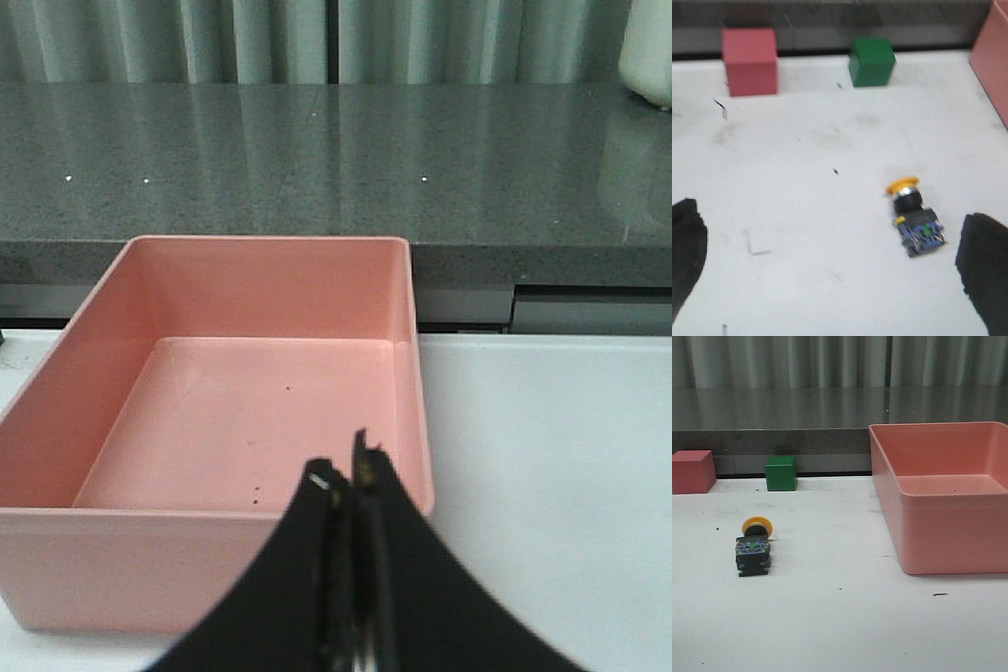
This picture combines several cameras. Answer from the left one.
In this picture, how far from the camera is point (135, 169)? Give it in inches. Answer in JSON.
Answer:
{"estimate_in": 30.2}
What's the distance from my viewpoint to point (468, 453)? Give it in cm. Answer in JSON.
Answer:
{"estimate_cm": 50.7}
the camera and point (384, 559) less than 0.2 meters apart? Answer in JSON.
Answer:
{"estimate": true}
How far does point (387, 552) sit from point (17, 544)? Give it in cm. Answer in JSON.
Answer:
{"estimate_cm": 31.6}
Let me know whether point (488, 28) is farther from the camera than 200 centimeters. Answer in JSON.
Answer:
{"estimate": false}
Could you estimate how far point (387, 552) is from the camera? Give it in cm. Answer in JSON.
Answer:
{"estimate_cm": 8.4}
